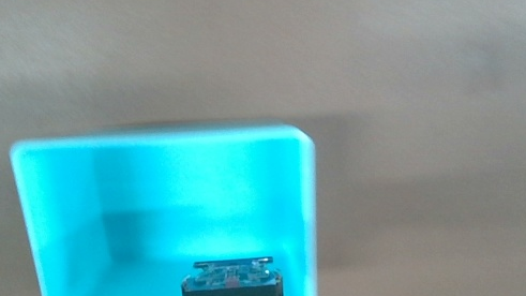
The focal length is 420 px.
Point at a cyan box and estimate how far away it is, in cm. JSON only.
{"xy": [126, 207], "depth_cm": 28.0}
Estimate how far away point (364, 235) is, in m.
0.287
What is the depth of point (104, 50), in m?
0.255
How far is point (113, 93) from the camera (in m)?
0.262
